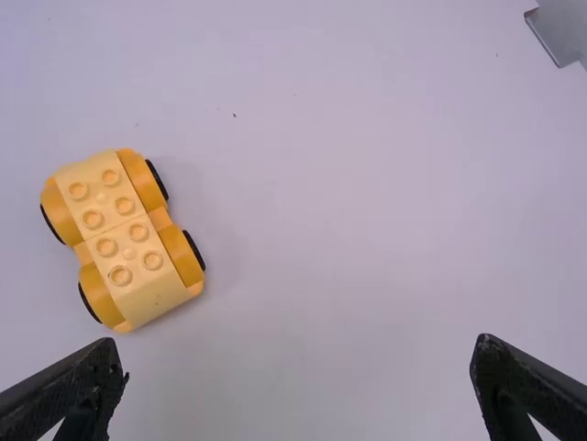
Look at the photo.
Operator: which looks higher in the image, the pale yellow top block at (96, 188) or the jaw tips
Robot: The pale yellow top block at (96, 188) is higher in the image.
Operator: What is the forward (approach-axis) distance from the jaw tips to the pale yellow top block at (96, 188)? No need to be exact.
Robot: Close to 10 cm.
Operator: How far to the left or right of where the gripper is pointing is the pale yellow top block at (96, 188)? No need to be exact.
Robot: Roughly 10 cm to the left.
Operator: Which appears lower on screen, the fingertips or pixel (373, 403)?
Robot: In the image, pixel (373, 403) appears lower than the fingertips.
